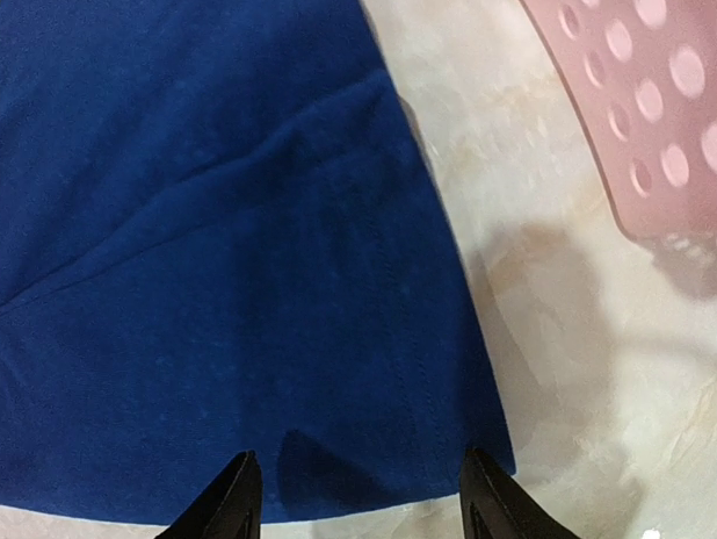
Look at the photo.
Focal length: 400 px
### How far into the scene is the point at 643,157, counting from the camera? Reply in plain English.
7.4 centimetres from the camera.

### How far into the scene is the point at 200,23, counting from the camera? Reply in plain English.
11.8 centimetres from the camera.

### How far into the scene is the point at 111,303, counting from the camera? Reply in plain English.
12.5 centimetres from the camera.

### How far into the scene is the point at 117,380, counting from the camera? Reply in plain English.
12.5 centimetres from the camera.

